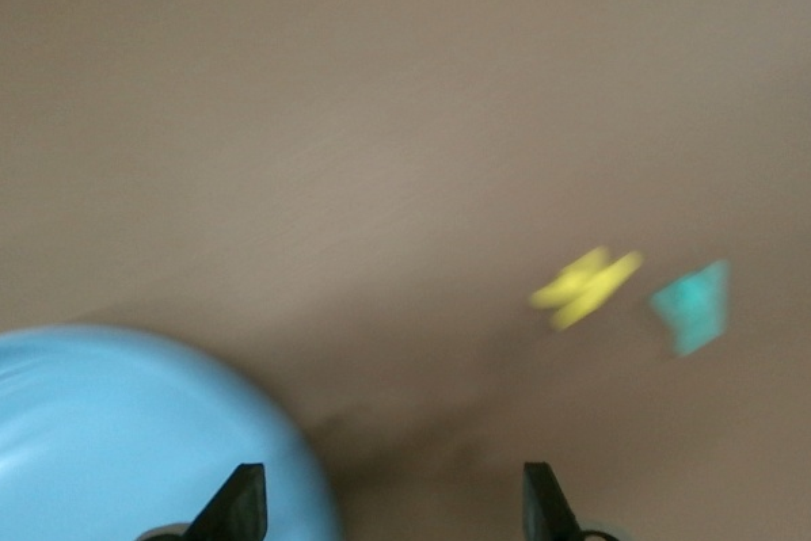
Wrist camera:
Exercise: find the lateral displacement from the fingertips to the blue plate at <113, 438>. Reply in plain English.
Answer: About 12 cm left, I think.
